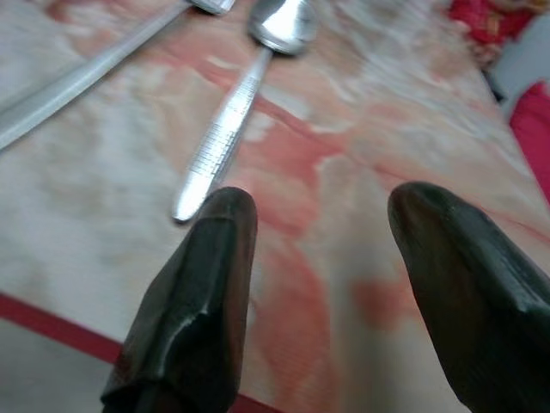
I'd like the distance from the camera to the spoon at (x=245, y=95). A rough figure will do. Use a full sentence. The spoon at (x=245, y=95) is at a depth of 16 cm.
Given the point at (x=381, y=191) and the point at (x=293, y=84), return the one closer to the camera. Use a full sentence. In the depth comparison of the point at (x=381, y=191) and the point at (x=293, y=84), the closer one is the point at (x=381, y=191).
Looking at this photo, what's the depth of the point at (x=105, y=72)? A rough figure will do. Use a full sentence. The scene depth at the point at (x=105, y=72) is 14 cm.
Is the point at (x=353, y=335) nearer to the camera than the point at (x=360, y=231), or the other way round? Use a full sentence. In this photo, of the point at (x=360, y=231) and the point at (x=353, y=335), the one closer to the camera is the point at (x=353, y=335).
Between the point at (x=293, y=84) and the point at (x=360, y=231), what's the distance? A rough figure will do. Use a full sentence. Going straight from the point at (x=293, y=84) to the point at (x=360, y=231) covers 10 cm.
How much extra distance from the camera does the point at (x=415, y=171) have compared with the point at (x=241, y=157)? A rough figure will do. Use a full sentence. Relative to the point at (x=241, y=157), the point at (x=415, y=171) is further back by 5 cm.
How far do you reckon the point at (x=415, y=171) is from the spoon at (x=245, y=95)? A rough figure will do. Use a full sentence. distance from the point at (x=415, y=171) to the spoon at (x=245, y=95) is roughly 10 cm
